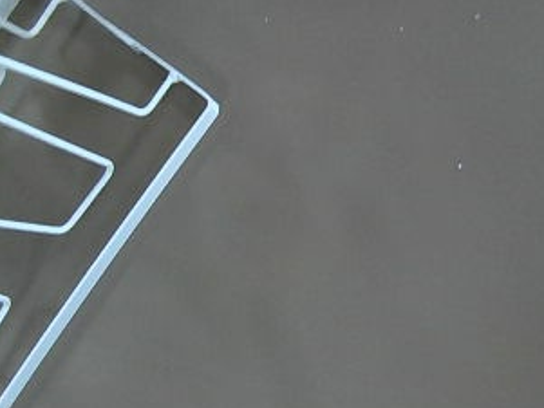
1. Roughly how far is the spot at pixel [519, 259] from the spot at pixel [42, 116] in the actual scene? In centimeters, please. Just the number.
26.1
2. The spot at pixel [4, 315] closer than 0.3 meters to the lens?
nope
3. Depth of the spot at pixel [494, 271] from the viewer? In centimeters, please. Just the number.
40.4
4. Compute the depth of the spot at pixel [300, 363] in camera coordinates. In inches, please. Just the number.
16.5
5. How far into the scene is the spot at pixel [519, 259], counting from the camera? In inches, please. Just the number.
15.8
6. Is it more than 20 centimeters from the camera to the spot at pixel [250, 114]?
yep
